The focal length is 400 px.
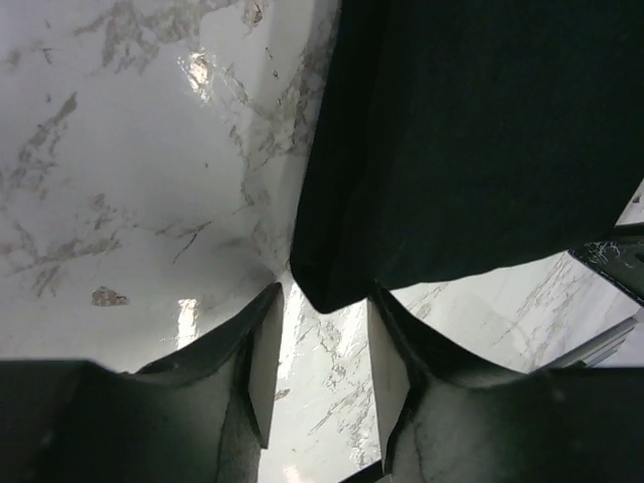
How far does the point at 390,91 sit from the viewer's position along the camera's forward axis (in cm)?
12.2

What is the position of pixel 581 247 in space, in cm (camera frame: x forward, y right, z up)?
(26.5, 17.2, -0.3)

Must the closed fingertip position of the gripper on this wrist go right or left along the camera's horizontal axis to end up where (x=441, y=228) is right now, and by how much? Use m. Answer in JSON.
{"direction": "right", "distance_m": 0.053}

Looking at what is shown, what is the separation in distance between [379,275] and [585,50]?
0.132 m

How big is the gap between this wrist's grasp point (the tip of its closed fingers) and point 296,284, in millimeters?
14

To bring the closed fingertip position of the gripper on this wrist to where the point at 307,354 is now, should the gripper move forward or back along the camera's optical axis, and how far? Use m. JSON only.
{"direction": "forward", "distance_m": 0.039}

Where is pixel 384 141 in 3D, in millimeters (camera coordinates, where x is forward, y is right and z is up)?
(131, 19, 34)

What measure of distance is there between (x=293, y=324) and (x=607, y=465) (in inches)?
5.81

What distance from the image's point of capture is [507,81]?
0.152m

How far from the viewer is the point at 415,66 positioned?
122 mm

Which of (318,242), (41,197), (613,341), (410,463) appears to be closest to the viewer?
(410,463)

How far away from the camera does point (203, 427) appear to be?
56mm

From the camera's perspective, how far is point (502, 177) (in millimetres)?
183

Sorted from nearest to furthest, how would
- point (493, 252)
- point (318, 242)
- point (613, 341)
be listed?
point (318, 242), point (493, 252), point (613, 341)

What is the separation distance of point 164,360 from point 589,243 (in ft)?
0.918

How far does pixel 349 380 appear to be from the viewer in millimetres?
225

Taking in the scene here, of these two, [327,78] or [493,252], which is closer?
[327,78]

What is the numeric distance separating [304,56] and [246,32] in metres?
0.018

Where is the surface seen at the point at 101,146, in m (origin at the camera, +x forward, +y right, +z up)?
(0.095, -0.055, 0.023)

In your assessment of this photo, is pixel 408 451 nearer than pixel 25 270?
Yes

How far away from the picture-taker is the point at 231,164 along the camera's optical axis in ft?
0.381

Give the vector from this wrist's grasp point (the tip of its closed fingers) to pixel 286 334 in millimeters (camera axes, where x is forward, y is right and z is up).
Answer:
(23, -16, -21)

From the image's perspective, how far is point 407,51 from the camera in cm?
11.8

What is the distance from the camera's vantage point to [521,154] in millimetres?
182

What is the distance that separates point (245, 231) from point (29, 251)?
0.058 m

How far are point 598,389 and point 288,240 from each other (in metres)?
0.119
